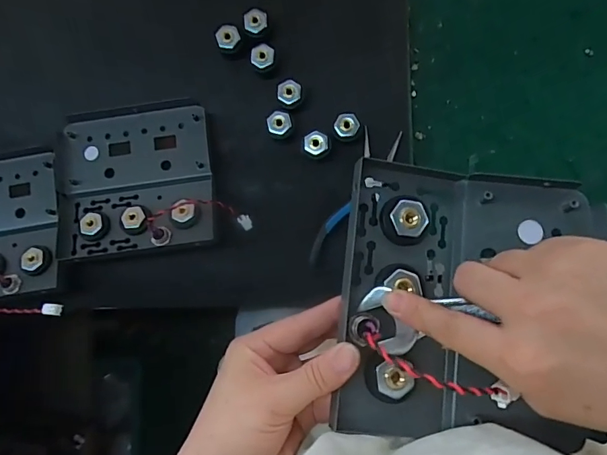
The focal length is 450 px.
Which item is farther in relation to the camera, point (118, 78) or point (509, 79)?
point (118, 78)

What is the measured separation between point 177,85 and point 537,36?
40.0cm

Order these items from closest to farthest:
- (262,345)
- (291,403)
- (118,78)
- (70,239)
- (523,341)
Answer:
(523,341) < (291,403) < (262,345) < (70,239) < (118,78)

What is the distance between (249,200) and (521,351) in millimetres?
327

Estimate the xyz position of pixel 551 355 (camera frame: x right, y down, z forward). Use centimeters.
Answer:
(9.9, 5.1, 17.9)

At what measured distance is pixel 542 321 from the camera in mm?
182

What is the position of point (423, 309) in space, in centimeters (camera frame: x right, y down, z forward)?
(6.3, 4.3, 23.4)

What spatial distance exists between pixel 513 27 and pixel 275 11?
246 millimetres

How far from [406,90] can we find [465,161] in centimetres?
9.4

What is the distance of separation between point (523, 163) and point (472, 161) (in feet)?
0.17

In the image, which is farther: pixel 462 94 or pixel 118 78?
pixel 118 78

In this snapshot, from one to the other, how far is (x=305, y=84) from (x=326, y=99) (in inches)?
1.08

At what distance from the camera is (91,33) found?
492 mm

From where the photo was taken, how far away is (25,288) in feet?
1.44

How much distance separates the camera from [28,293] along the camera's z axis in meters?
0.43

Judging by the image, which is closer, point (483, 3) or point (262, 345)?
point (262, 345)

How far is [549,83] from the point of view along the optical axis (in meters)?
0.46

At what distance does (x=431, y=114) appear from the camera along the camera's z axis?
461 millimetres

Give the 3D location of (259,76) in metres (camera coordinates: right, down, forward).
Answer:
(-0.045, -0.155, 0.462)

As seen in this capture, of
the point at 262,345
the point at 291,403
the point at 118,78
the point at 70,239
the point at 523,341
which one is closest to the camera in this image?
the point at 523,341

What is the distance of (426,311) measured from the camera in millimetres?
232

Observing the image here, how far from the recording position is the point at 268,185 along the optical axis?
46.6cm

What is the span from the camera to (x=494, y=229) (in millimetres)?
280
